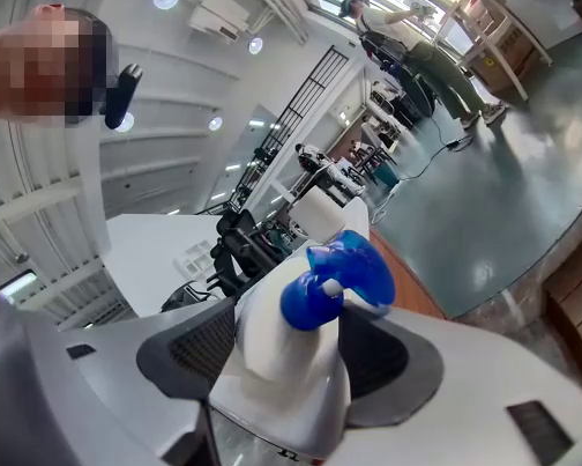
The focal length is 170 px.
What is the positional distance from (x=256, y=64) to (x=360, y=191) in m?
6.549

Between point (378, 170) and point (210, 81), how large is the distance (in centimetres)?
681.6

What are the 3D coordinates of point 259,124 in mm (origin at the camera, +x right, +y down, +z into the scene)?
(-1488, -5118, 7131)

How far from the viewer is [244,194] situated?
8049 millimetres

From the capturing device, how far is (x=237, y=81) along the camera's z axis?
535.7 cm

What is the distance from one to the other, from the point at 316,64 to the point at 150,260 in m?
7.851

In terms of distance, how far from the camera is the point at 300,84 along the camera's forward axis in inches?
195.59

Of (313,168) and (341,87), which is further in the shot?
(341,87)

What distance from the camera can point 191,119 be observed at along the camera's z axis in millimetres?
5378

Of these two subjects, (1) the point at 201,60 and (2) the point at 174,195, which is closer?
(1) the point at 201,60

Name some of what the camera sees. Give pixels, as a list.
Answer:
- blue cap [338, 275]
- white shoulder [283, 372]

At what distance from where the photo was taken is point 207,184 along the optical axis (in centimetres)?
812.8

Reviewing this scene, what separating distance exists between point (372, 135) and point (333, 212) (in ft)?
8.739

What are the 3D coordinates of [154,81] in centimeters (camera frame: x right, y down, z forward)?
(-412.2, -442.8, 312.5)

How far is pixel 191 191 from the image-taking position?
8363 millimetres

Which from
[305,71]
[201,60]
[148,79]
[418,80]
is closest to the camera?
[418,80]

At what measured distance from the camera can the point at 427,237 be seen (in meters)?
0.839

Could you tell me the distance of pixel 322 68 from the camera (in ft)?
14.654
